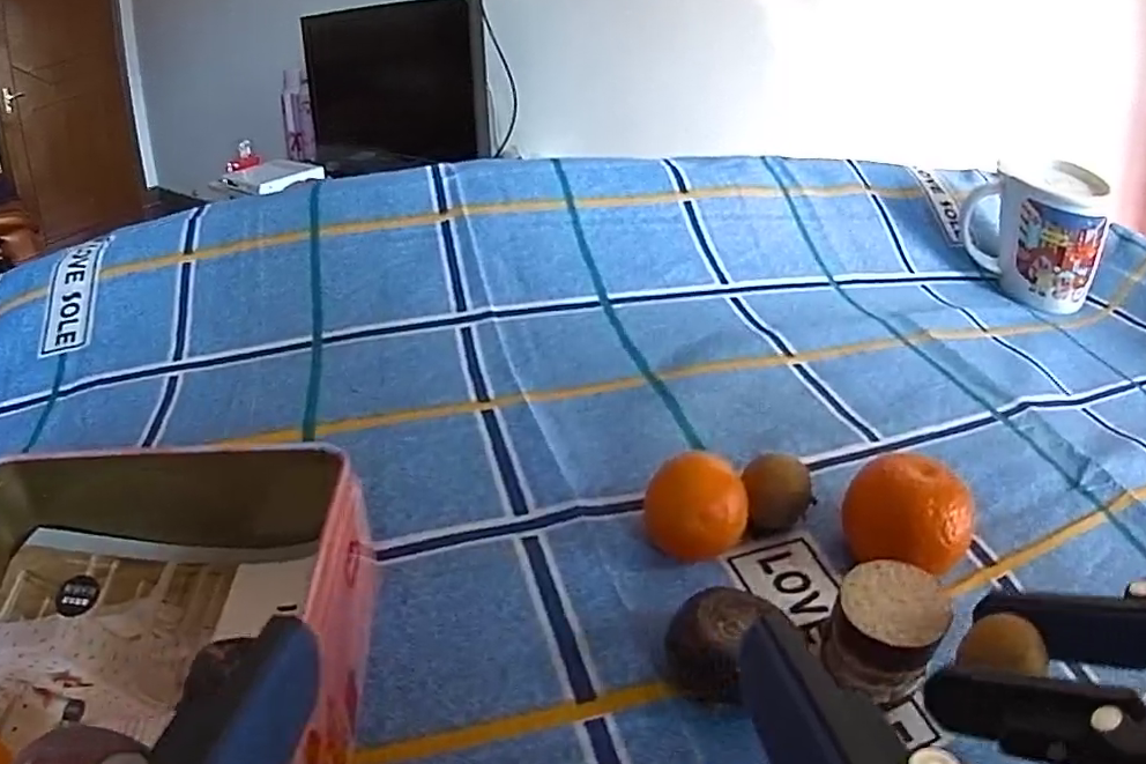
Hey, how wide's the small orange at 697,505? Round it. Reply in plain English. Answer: Best guess: 3 centimeters.
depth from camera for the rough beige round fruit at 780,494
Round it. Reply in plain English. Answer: It's roughly 23 centimeters from the lens.
